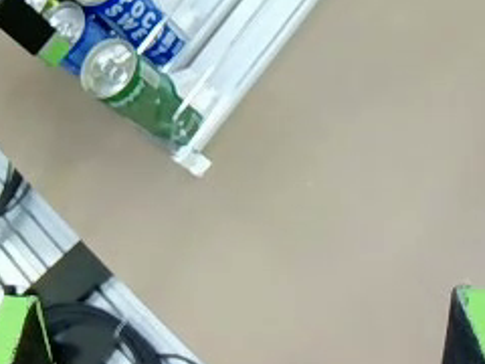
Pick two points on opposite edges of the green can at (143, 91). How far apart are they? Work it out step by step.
Actual size ≈ 4.7 cm
Edges: (127, 116), (158, 69)
Size in the image = √((158 - 127)² + (116 - 69)²) = 56 px
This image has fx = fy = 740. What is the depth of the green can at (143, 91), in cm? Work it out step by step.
Distance = focal length · actual size / size in the image = 740 · 4.7 / 56 = 62.1 cm
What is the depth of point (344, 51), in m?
0.680
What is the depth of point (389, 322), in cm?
57.1
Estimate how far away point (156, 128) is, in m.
0.643
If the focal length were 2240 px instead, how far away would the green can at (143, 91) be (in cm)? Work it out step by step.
Distance = focal length · actual size / size in the image = 2240 · 4.7 / 56 = 188.0 cm
